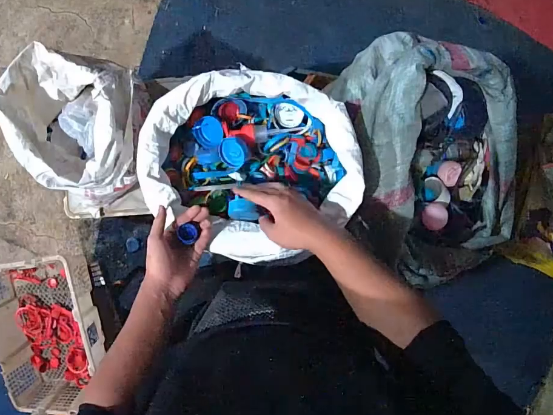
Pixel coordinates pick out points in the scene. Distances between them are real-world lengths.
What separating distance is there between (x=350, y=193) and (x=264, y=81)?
0.239 meters

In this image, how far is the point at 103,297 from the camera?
961 mm

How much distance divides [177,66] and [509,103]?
1164mm

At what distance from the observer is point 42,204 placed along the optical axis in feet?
4.261

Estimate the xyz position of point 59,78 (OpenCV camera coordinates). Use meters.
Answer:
(-0.445, -0.269, 0.642)

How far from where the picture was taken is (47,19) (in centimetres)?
121.8

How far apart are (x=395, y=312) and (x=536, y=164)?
2.680ft

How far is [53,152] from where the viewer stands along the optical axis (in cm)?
66.6

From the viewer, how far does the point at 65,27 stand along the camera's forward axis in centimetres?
123.8

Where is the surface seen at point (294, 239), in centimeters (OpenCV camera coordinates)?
(2.8, 4.8, 56.1)

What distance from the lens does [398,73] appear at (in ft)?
2.271

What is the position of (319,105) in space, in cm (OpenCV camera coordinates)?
(7.6, -17.5, 62.4)

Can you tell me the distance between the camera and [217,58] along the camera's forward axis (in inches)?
53.98

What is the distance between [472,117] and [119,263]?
4.444 feet

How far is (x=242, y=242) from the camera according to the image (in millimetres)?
632

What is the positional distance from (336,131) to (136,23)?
3.611 feet

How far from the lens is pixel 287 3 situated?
1.375 m
